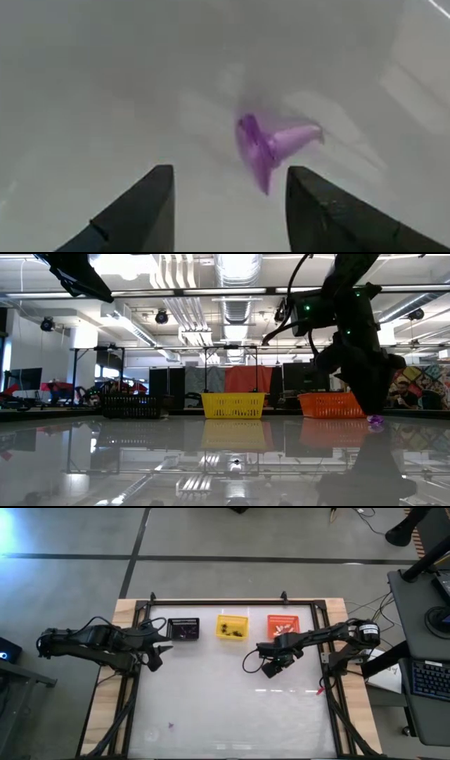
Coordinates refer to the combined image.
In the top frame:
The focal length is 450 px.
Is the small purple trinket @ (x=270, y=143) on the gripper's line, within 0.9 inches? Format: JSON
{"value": true}
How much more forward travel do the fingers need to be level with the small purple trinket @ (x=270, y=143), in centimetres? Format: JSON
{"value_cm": 1.7}
